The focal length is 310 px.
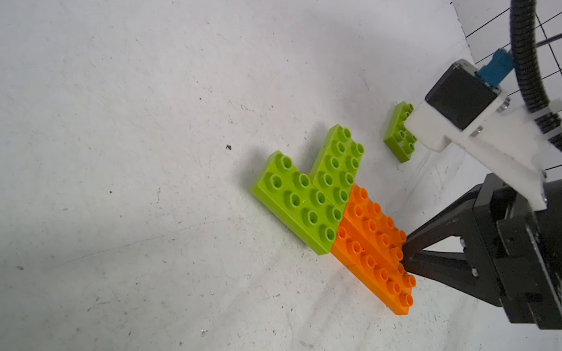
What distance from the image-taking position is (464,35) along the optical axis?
0.627 meters

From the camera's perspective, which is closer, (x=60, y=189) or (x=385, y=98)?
(x=60, y=189)

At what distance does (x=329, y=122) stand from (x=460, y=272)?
145 millimetres

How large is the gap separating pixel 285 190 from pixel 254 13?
0.146m

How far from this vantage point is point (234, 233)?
0.181 meters

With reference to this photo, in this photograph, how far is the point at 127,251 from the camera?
0.460ft

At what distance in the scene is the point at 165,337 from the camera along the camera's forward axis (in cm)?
13.9

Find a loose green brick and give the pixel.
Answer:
(401, 133)

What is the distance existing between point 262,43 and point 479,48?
1.899 ft

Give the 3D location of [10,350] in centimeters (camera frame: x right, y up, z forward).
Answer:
(-10.0, -6.1, 10.3)

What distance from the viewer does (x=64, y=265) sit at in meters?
0.123

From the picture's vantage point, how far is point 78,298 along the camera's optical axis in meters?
0.122

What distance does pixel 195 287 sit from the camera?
0.511 ft

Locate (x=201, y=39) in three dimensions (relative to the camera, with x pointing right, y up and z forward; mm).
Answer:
(-54, 85, 215)

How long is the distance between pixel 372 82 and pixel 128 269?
11.70 inches

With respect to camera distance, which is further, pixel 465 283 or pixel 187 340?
pixel 465 283

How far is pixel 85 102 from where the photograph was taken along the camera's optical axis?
15.1 centimetres

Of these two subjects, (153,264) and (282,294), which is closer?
(153,264)
